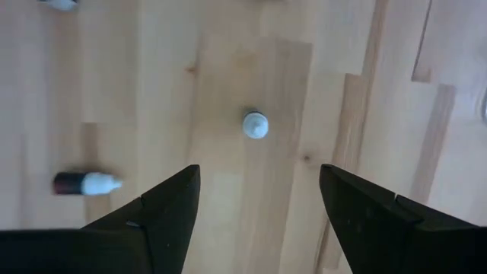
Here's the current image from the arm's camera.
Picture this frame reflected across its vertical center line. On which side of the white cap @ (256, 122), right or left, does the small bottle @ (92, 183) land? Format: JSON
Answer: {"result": "right"}
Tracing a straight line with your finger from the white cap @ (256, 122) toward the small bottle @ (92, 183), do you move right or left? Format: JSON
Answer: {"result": "left"}
